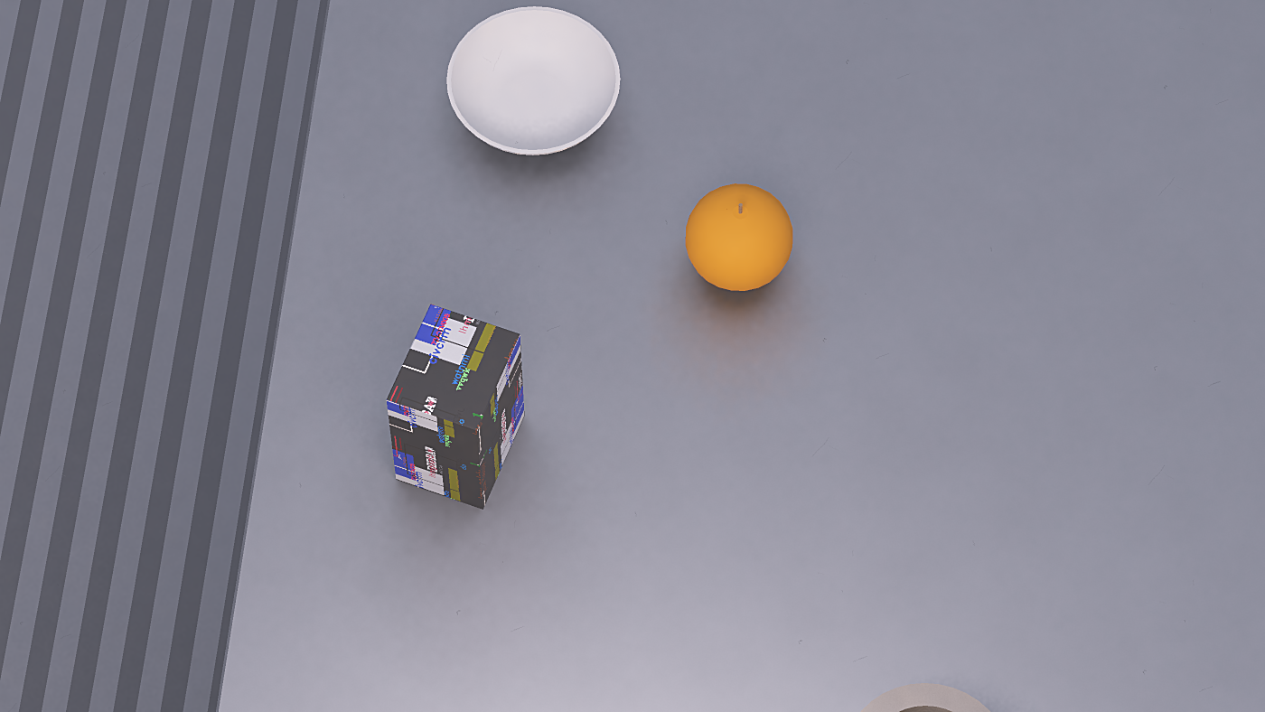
What is the depth value of the box near x=456, y=406?
8.3 ft

Camera distance of the bowl near x=533, y=80?
9.1 ft

Estimate the distance from the camera to the spot at x=457, y=445.
8.4 ft

